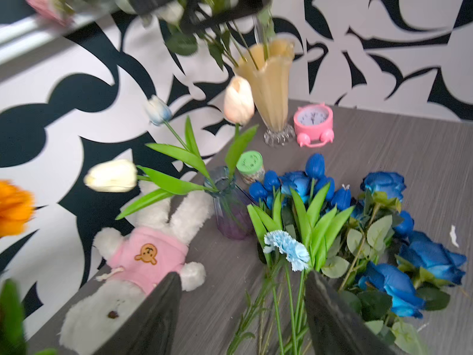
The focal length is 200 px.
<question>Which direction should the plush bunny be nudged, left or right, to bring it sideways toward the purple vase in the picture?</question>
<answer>right</answer>
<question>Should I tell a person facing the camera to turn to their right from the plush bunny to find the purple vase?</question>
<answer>no</answer>
